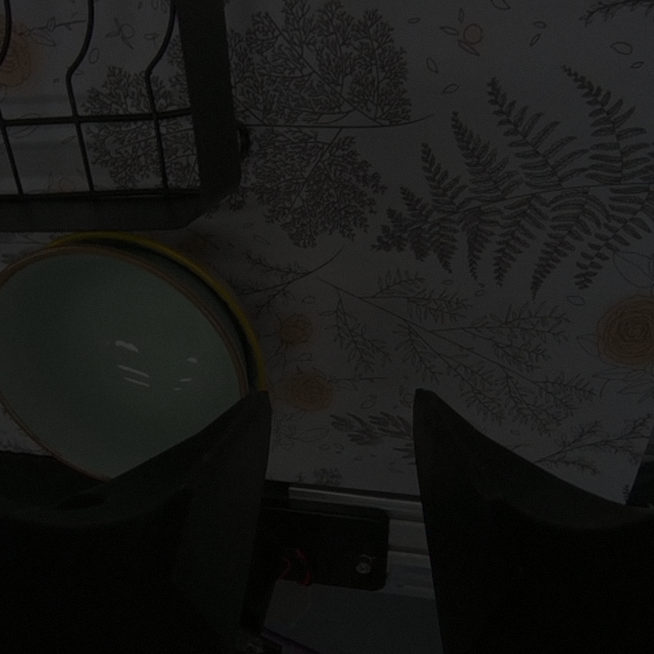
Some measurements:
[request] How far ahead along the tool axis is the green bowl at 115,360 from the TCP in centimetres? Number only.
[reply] 7.6
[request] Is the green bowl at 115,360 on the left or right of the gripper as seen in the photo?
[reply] left
